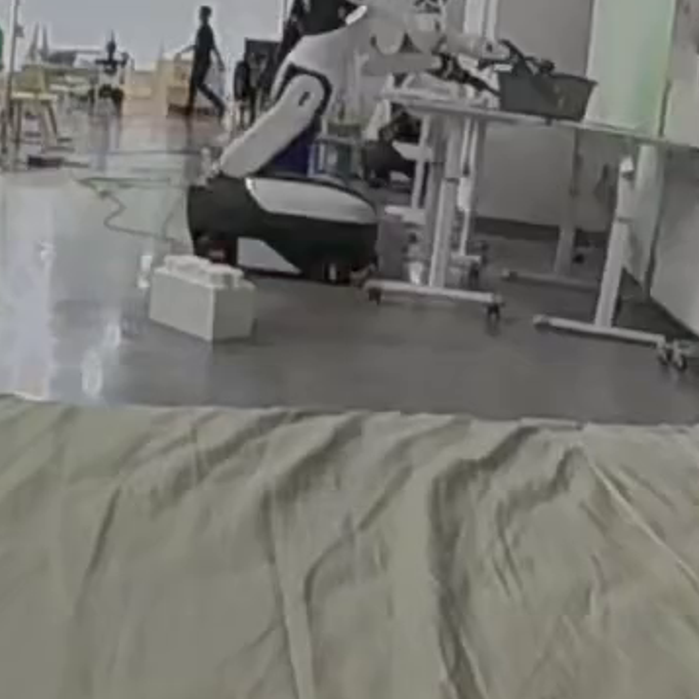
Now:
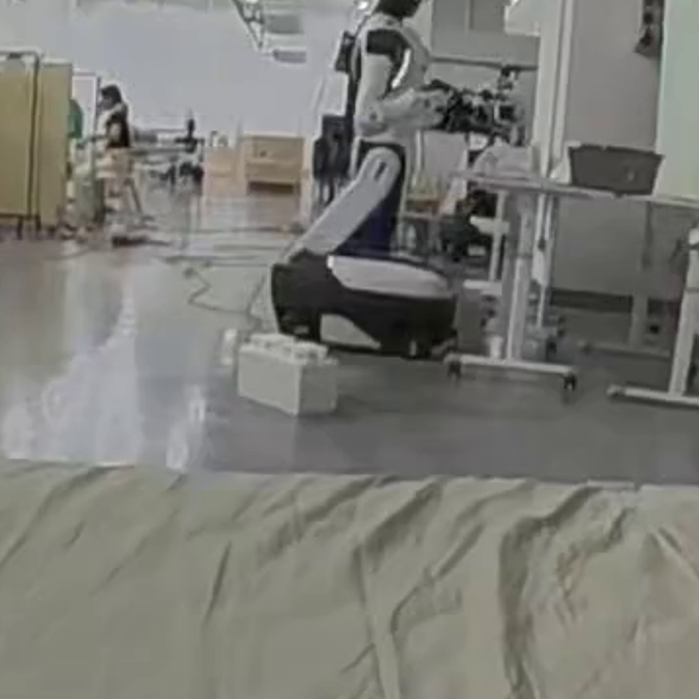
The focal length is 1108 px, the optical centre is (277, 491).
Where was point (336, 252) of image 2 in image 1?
[255, 175]
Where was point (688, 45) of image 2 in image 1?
out of view
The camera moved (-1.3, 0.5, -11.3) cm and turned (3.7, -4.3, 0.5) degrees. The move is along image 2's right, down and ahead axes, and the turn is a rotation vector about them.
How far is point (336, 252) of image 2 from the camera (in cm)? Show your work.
Same point in image 1: (255, 175)
Lens distortion: too large to triangulate
Depth ≈ 430.3 cm
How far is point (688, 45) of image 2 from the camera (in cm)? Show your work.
Same point in image 1: out of view, so can't triangulate
Depth ≈ 392.0 cm
